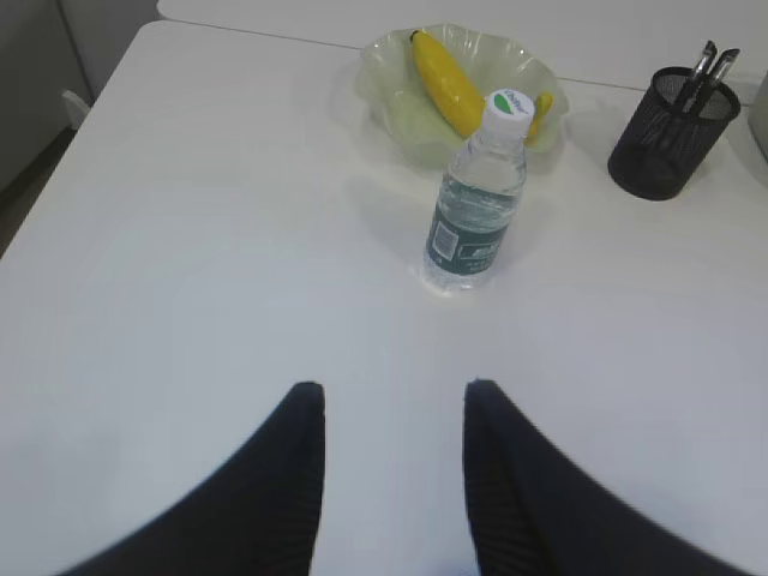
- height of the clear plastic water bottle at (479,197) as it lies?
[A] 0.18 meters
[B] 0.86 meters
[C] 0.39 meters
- A
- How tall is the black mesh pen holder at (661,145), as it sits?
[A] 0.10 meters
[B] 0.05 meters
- A
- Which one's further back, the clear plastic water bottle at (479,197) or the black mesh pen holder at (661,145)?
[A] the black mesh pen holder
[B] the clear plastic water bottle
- A
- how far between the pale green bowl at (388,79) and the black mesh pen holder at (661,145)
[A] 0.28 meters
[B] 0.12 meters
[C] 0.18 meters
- A
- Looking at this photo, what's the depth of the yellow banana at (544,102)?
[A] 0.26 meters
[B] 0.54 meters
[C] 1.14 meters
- B
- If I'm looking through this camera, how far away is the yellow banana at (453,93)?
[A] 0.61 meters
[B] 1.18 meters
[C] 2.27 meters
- A
